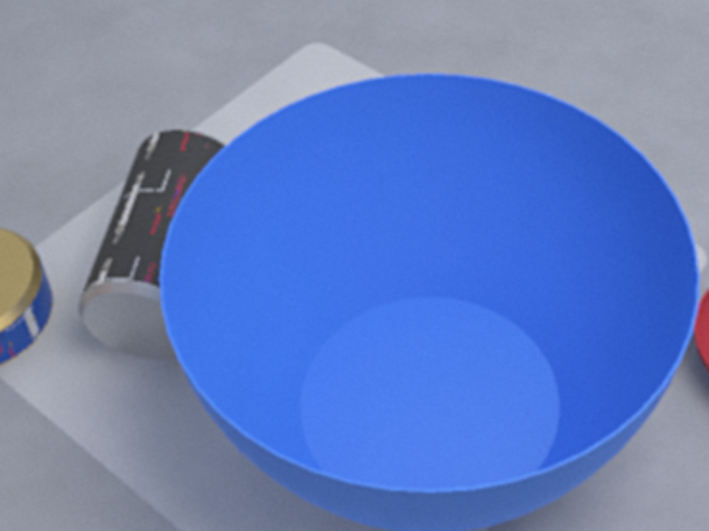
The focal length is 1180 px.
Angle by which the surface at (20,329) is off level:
89°
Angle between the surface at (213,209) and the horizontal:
79°
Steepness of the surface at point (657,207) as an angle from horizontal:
83°
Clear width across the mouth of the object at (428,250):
9.4 in
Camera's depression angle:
51°
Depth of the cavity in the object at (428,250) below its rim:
4.8 in
